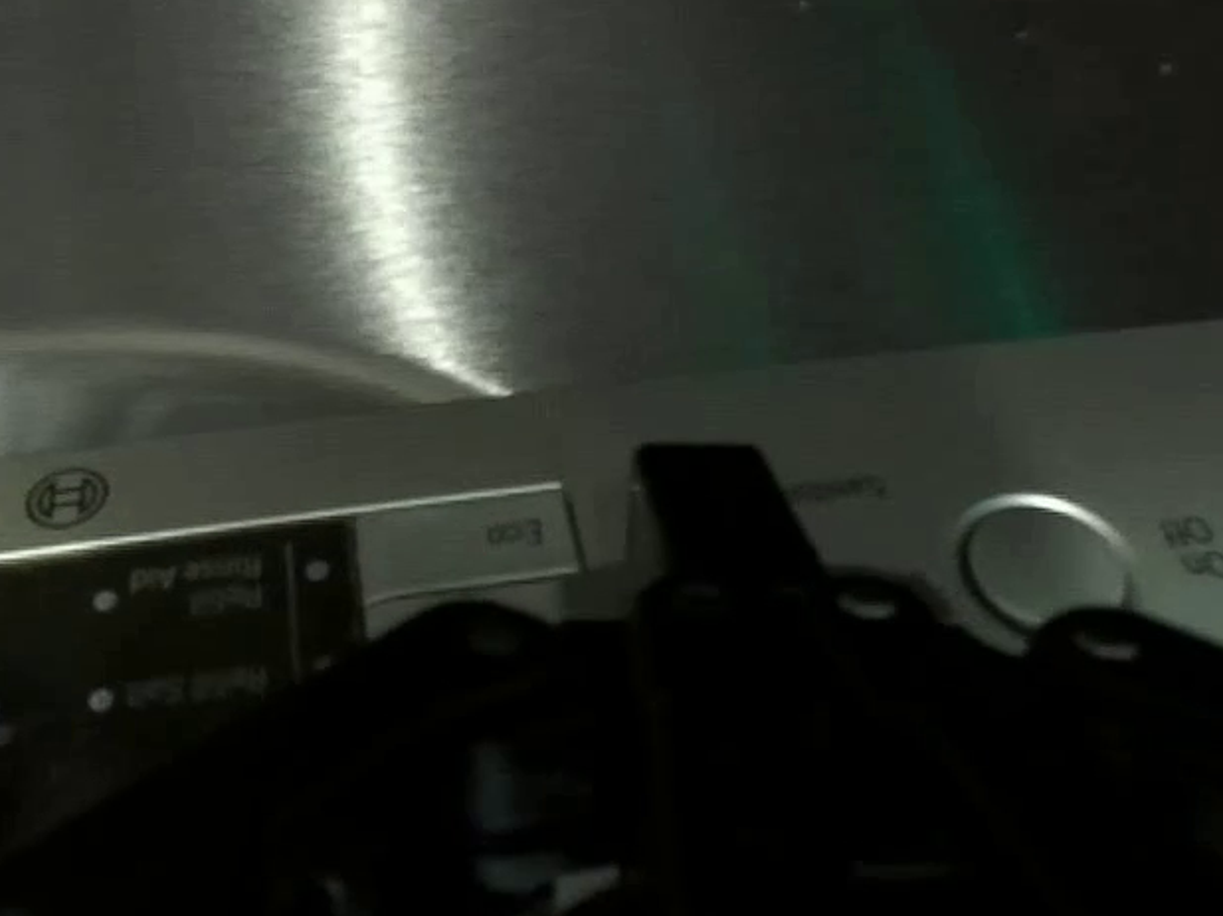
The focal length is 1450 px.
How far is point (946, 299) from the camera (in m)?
0.253
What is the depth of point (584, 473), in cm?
20.3
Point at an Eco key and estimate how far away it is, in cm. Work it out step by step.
Pixel: (470, 539)
Edge pixels: (359, 558), (573, 528)
Size in pixels = √((573 - 359)² + (558 - 528)²) = 216 px
Physical size ≈ 2.9 cm
Distance = focal length · physical size / size in pixels = 1450 · 2.9 / 216 = 19.5 cm
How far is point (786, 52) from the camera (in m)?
0.320
